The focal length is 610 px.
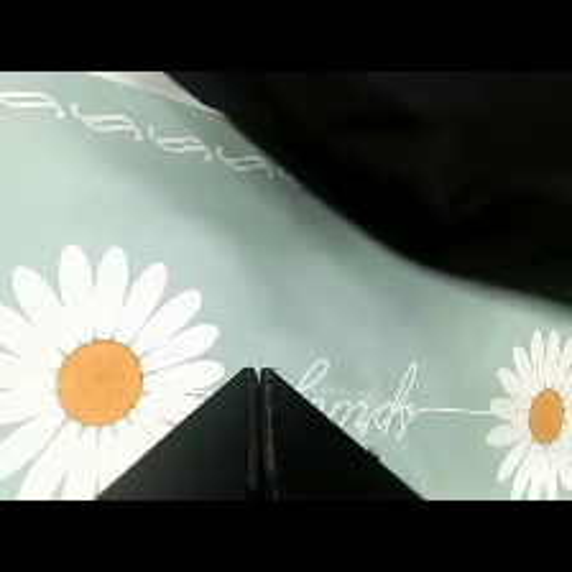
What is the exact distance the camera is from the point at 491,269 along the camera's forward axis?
0.40 meters

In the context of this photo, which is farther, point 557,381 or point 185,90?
point 557,381

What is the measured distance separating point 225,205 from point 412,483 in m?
0.20

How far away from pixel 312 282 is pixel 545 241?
19.4cm

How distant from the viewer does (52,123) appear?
10.16 inches

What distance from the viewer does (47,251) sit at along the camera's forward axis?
258mm

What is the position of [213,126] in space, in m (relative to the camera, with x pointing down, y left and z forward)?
(-0.082, 0.026, 0.297)

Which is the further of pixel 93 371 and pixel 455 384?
pixel 455 384

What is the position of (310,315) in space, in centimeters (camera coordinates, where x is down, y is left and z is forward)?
(1.0, -2.3, 32.8)

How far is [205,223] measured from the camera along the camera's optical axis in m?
0.30

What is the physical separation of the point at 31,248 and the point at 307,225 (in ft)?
0.46

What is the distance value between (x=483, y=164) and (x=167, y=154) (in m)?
0.21

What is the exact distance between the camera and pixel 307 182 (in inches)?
12.82

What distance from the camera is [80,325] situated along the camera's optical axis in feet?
0.87

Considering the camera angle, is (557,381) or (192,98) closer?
(192,98)

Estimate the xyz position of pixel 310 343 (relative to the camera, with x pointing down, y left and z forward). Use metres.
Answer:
(0.025, -0.024, 0.329)

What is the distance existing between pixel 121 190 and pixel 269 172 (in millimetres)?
79

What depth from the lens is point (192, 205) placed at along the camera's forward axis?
0.958 feet

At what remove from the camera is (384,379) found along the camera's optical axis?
0.36 m

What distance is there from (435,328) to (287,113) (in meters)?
0.16

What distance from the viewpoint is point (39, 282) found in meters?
0.26
